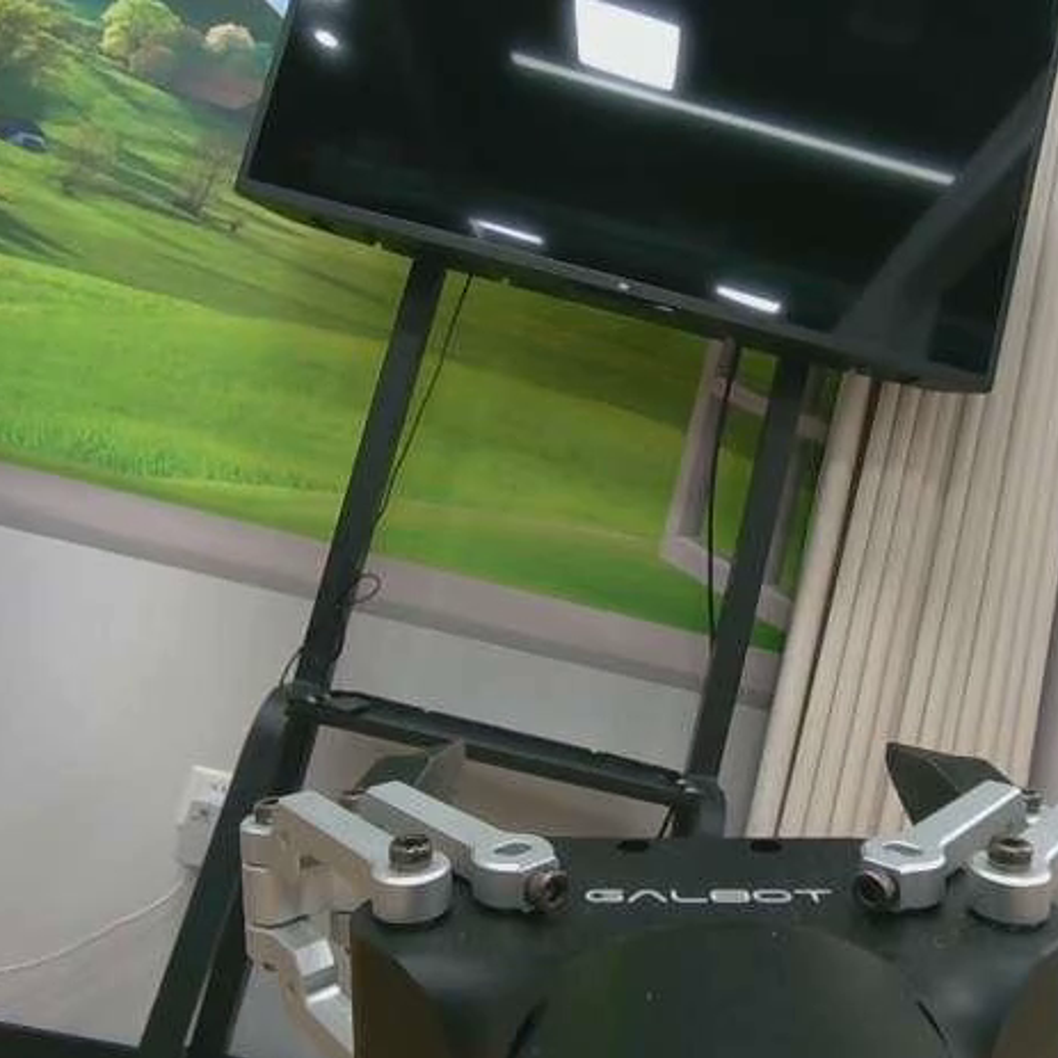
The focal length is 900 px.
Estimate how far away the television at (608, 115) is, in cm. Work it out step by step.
True size ≈ 94.3 cm
Edges: (279, 50), (1025, 199)
Size in pixels = sqrt((1025 - 279)^2 + (199 - 50)^2) = 761 px
Depth = focal length * true size / size in pixels = 900 * 94.3 / 761 = 111.5 cm
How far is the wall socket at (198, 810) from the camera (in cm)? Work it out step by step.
True size ≈ 12.4 cm
Edges: (181, 861), (212, 770)
Size in pixels = sqrt((212 - 181)^2 + (861 - 770)^2) = 96 px
Depth = focal length * true size / size in pixels = 900 * 12.4 / 96 = 116.2 cm
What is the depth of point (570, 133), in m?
1.09
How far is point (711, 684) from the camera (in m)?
1.17
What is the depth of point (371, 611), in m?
1.26
